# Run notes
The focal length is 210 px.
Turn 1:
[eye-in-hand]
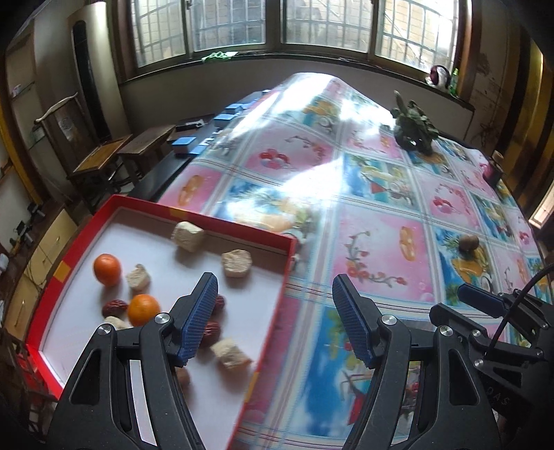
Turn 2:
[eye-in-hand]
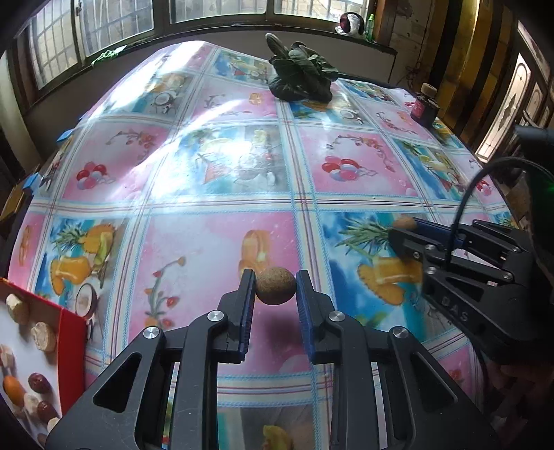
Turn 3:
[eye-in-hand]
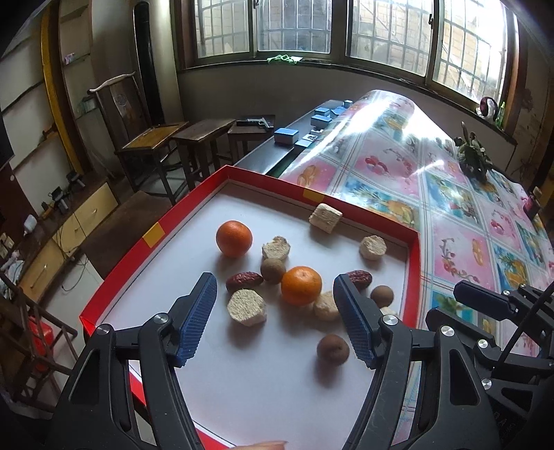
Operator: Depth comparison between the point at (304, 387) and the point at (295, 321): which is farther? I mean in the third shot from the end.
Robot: That would be the point at (295, 321).
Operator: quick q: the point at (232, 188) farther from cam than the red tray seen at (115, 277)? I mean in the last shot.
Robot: yep
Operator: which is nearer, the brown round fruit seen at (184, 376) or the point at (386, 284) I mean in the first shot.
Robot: The closer one is the brown round fruit seen at (184, 376).
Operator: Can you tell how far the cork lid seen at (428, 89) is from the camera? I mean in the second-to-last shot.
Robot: Approximately 28 cm.
